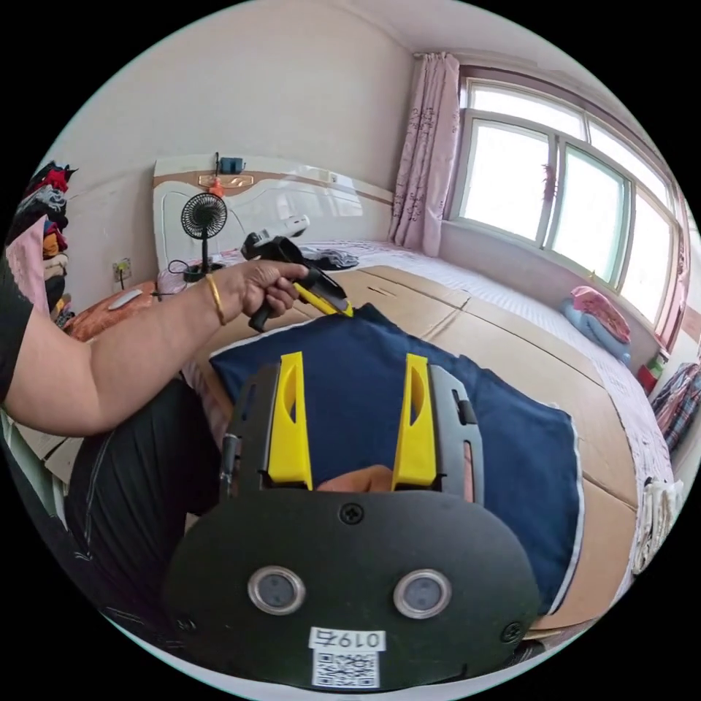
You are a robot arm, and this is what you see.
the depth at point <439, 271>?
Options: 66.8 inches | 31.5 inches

66.8 inches

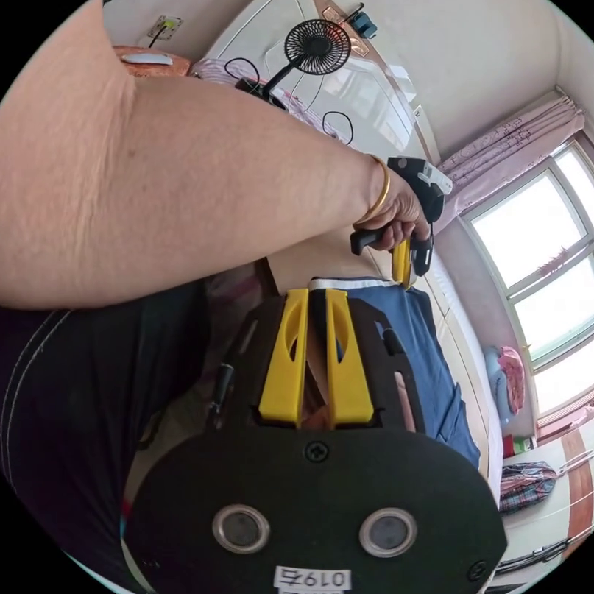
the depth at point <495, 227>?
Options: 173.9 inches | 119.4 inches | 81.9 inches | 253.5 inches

81.9 inches

